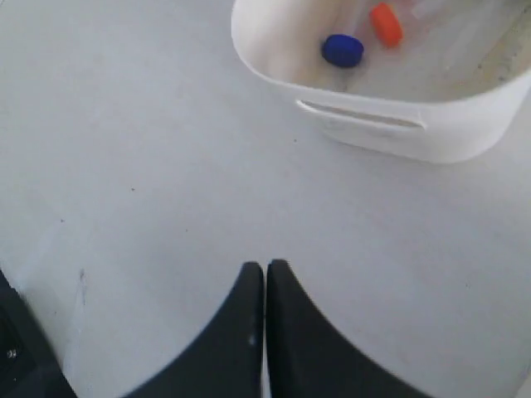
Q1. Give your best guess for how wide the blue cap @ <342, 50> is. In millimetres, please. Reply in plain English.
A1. Looks like 26mm.

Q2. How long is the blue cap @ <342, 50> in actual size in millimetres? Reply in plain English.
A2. Probably 37mm.

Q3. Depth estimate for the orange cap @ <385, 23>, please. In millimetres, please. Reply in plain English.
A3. It's about 348mm away.

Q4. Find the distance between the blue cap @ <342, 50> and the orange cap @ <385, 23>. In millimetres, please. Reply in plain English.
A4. Looks like 44mm.

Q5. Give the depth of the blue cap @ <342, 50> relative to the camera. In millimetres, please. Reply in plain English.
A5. The depth is 344mm.

